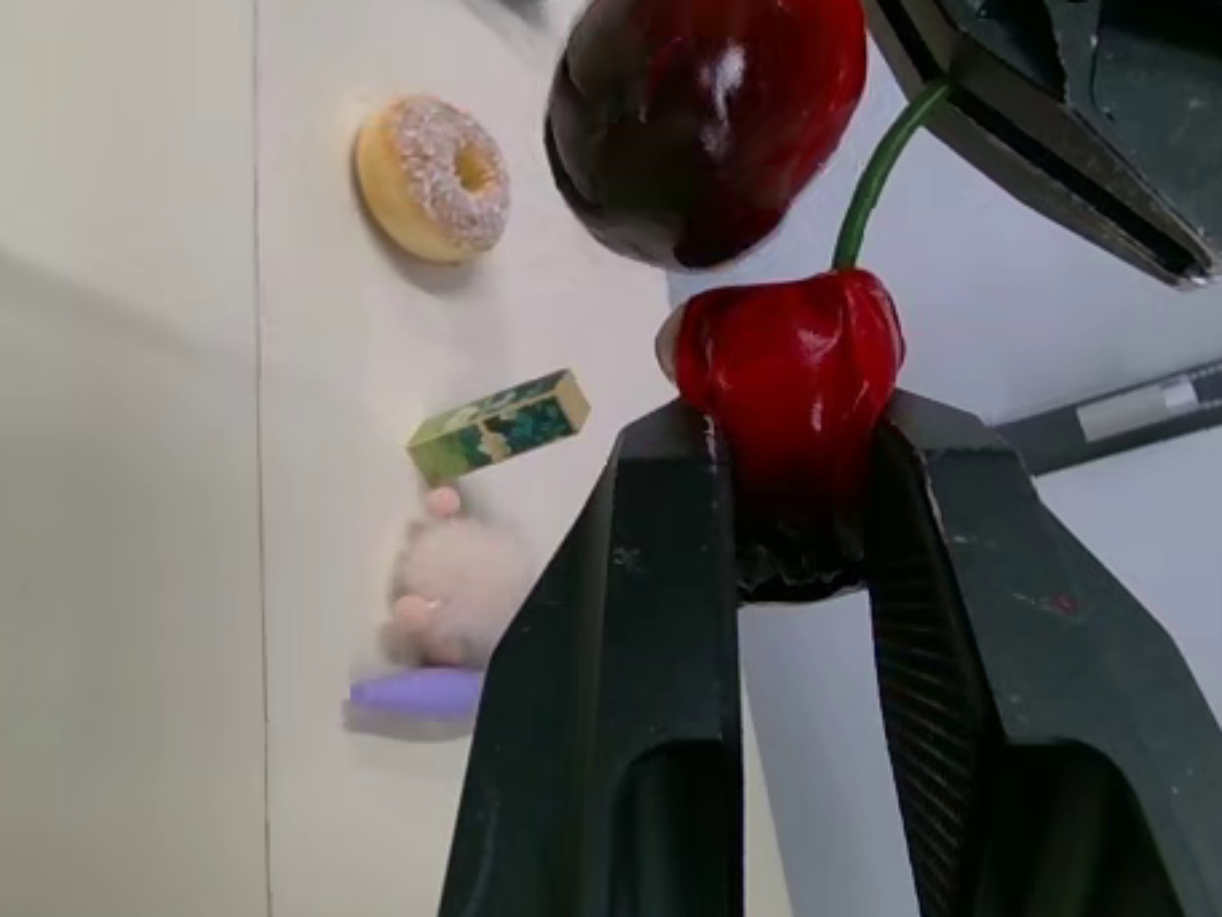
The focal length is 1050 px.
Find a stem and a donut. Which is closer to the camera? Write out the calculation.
Stem: pixel (934, 94), depth ≈ 9.0 cm
Donut: pixel (434, 175), depth ≈ 44.4 cm
Depths: 9.0 < 44.4
Answer: stem
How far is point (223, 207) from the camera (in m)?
0.36
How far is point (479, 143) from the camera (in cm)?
48.1
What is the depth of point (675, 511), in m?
0.07
